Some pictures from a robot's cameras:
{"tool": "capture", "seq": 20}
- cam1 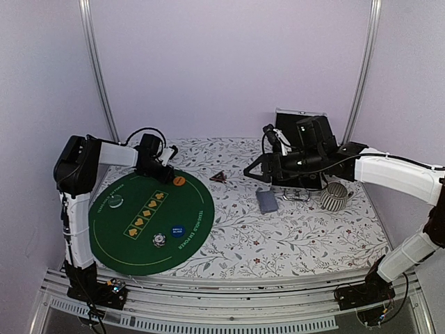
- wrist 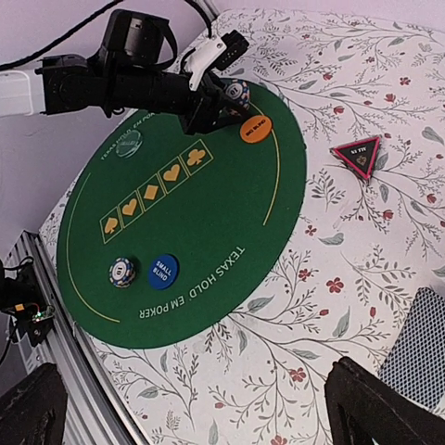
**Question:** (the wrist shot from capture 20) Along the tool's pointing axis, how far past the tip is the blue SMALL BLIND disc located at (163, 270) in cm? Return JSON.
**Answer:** {"answer_cm": 28.1}

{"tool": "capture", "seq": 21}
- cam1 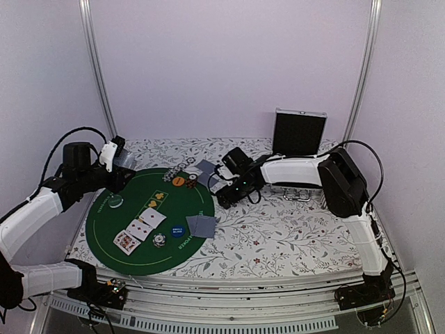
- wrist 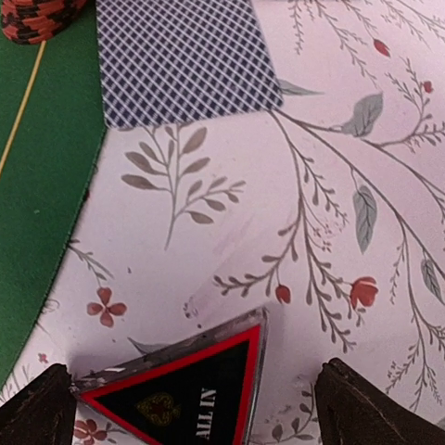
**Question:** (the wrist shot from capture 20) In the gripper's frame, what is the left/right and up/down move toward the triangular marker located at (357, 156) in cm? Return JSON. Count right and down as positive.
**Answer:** {"right_cm": 18.8, "down_cm": -1.7}

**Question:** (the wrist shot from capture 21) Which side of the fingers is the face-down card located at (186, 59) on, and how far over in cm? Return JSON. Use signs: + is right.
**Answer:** {"right_cm": -0.3}

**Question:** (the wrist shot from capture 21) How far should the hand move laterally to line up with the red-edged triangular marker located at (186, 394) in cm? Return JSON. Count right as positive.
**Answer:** {"right_cm": -0.3}

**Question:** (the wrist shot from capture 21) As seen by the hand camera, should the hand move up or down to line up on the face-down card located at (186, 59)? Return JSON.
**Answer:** {"answer": "up"}

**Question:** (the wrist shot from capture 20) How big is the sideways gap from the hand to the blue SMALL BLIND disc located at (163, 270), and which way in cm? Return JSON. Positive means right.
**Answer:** {"right_cm": -3.7}

